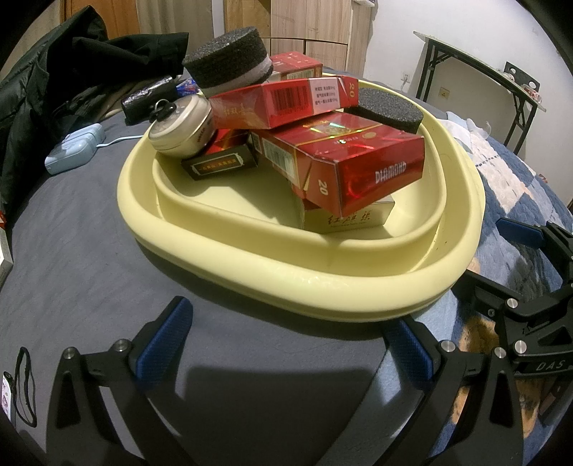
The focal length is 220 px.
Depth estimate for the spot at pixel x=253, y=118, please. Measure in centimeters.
9.9 centimeters
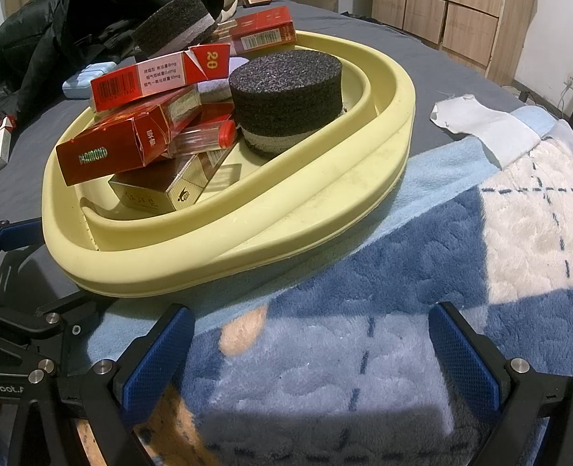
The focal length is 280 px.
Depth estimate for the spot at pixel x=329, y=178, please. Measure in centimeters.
10.9 centimeters
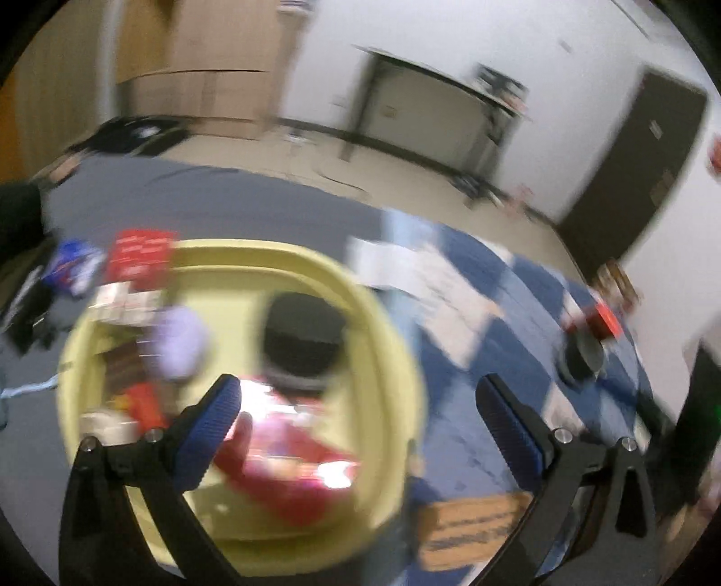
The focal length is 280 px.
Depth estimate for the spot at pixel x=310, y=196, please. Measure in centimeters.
35.4 centimeters
